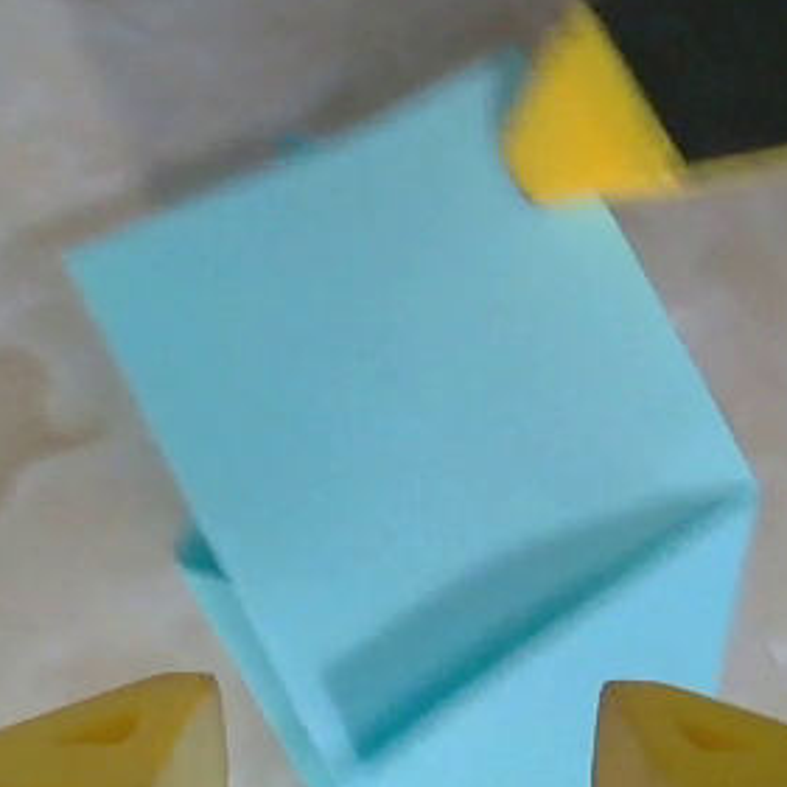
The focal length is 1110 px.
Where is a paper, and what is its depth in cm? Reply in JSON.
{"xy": [396, 379], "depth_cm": 20.5}
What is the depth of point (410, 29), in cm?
26.3
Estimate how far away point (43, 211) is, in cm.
22.1
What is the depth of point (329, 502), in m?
0.20
